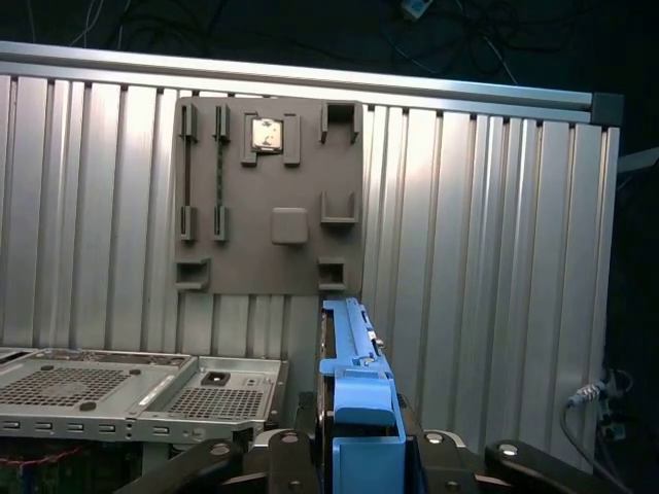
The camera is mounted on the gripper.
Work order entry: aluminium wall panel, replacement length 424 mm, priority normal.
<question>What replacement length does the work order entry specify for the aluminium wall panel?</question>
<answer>The work order entry specifies a replacement length of 424 mm.</answer>
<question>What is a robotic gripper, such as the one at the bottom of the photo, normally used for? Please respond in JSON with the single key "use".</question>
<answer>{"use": "grasping and holding objects so that they can be moved or manipulated"}</answer>
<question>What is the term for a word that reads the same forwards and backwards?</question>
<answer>Such a word is called a palindrome.</answer>
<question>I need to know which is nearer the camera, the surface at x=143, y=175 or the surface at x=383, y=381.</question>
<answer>the surface at x=383, y=381</answer>
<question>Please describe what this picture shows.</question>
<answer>The picture shows a blue object between dark gripper parts in the foreground, with a grey fixture plate on a ribbed metal wall behind it and an open metal equipment chassis at the lower left.</answer>
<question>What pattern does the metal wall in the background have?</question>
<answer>The metal wall has a pattern of vertical ridges and grooves.</answer>
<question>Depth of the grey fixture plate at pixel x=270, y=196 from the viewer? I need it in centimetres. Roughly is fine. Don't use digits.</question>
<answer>forty-five centimetres</answer>
